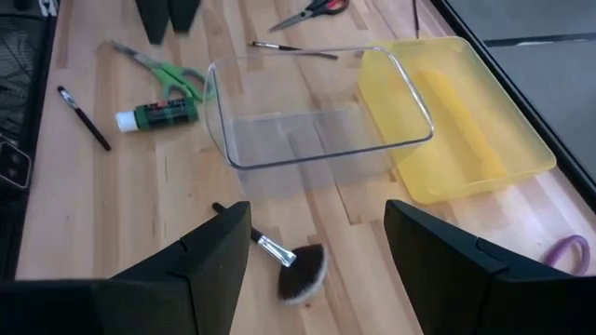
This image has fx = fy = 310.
Assuming the fingertips can cover 600mm in a straight line, is the thin dark brush located at [84, 118] close enough for them to reach? (yes/no) Answer: yes
In the frame, are the gripper jaws left or right of the broad brush located at [279, 256]? Answer: right
Is the gripper positioned right of where the green scissors located at [169, 73] is? (yes/no) Answer: yes
Would a 800mm advance along the gripper axis move the fingertips beyond the level of the green scissors located at [169, 73]? (yes/no) Answer: yes
